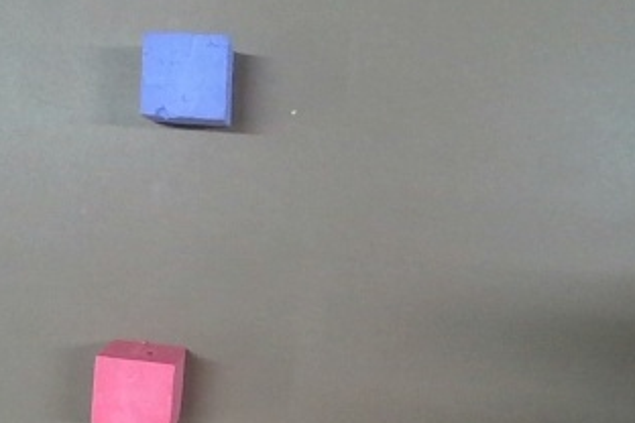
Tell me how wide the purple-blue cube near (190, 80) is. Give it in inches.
around 2.7 in
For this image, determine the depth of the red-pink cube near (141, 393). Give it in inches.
around 23.1 in
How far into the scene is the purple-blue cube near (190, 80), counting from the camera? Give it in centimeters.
around 56.1 cm
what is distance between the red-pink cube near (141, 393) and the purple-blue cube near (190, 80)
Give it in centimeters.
around 23.1 cm
